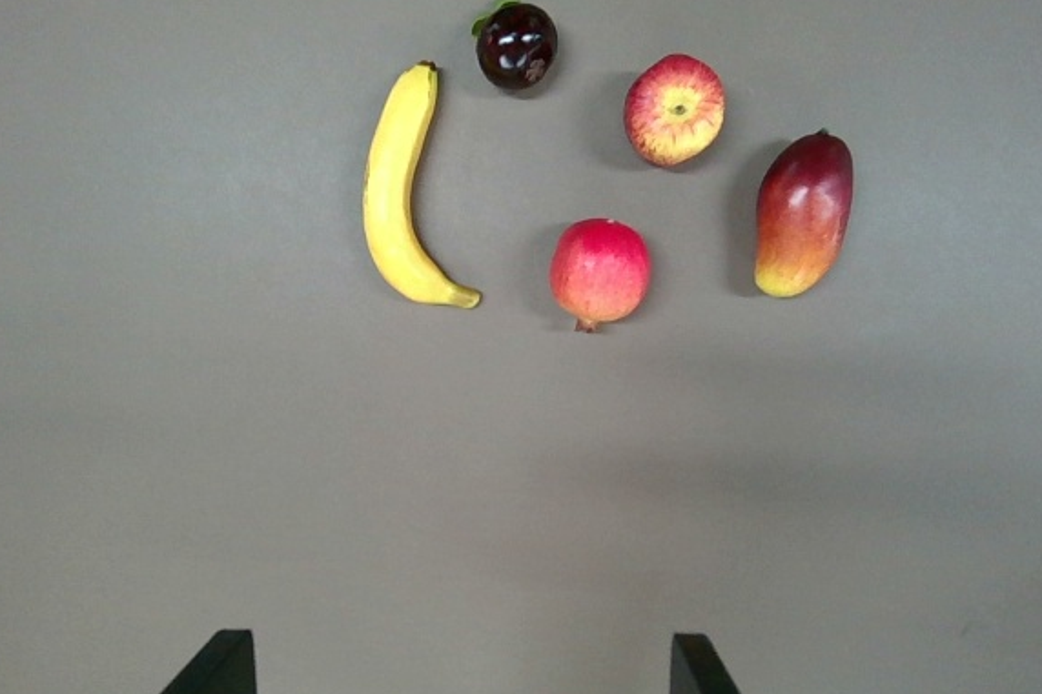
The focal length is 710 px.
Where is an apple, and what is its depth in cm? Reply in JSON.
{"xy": [673, 112], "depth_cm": 50.1}
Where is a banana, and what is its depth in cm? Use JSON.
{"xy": [401, 257], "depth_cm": 56.4}
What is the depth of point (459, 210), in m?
0.586
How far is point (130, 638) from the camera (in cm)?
68.8
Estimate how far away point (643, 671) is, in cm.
65.8
